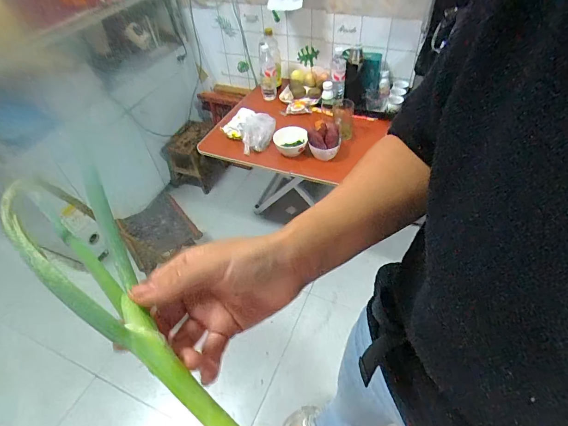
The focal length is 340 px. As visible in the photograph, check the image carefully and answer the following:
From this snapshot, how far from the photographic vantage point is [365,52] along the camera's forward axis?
133.7cm

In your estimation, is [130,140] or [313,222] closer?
[313,222]

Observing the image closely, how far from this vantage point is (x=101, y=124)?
5.107 ft

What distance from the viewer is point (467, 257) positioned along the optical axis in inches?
12.81

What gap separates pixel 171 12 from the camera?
1790mm

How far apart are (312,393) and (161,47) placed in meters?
1.937

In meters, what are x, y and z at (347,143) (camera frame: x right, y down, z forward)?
(0.250, -0.275, 1.319)

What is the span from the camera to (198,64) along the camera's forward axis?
1763 mm

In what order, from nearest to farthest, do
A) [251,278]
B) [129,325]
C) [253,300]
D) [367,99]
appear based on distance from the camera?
[129,325] < [251,278] < [253,300] < [367,99]

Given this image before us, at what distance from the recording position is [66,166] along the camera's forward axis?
1522mm

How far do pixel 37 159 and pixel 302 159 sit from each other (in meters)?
1.143

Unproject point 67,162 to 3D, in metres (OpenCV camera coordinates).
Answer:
(-0.979, -0.229, 1.518)

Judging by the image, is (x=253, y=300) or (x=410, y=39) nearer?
(x=253, y=300)

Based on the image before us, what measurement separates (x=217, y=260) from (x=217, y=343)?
0.066 meters

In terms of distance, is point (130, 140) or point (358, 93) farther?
point (130, 140)

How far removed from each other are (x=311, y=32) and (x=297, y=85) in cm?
22.3

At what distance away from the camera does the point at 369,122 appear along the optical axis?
4.418 feet

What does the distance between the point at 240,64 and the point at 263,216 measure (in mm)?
801

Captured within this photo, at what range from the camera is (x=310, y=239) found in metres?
0.252

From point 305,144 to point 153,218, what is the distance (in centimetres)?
65.7

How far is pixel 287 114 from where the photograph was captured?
1.429 metres

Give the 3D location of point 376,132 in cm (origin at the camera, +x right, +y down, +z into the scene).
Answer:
(36.6, -31.9, 133.0)

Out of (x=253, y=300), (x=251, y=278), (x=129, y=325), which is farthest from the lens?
(x=253, y=300)
